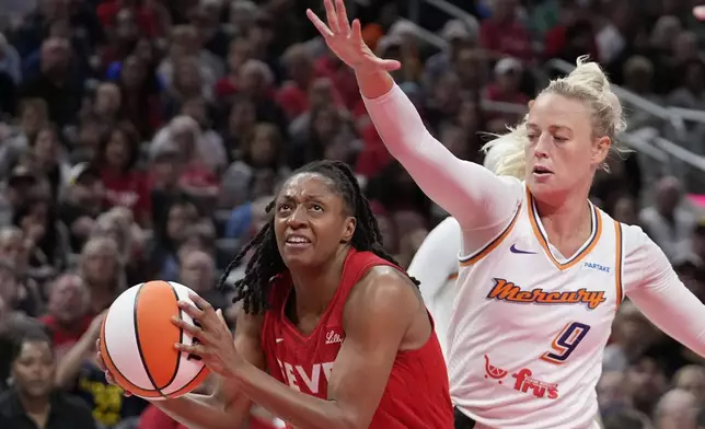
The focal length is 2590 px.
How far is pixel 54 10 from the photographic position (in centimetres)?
2052

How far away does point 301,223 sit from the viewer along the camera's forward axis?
22.7 ft

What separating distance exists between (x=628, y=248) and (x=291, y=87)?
1275cm

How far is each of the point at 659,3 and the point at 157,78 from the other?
6223 mm

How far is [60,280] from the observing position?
13547 millimetres

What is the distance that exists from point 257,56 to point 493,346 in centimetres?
1368

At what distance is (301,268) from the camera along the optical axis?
7.02 m

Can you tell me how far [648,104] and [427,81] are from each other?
2.27 metres

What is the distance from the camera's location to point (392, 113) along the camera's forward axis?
6828 mm

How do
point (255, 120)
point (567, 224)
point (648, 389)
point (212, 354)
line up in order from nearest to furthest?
point (212, 354)
point (567, 224)
point (648, 389)
point (255, 120)

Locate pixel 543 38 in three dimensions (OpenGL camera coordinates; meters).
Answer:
(1.76, 1.61, -23.81)

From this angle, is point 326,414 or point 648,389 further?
point 648,389

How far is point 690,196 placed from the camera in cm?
2008

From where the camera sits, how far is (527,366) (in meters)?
7.52

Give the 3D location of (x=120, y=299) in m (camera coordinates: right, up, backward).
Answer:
(-0.62, -0.23, -6.96)

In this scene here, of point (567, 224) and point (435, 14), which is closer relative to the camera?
point (567, 224)

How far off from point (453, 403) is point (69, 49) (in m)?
12.2

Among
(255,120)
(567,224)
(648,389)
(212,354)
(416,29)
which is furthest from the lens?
(416,29)

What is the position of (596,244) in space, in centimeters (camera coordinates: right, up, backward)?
(73, -9, -776)

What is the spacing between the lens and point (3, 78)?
19.4 metres

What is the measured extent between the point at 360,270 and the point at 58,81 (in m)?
12.6

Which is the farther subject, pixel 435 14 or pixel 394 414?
pixel 435 14

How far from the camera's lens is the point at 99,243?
14.4 m
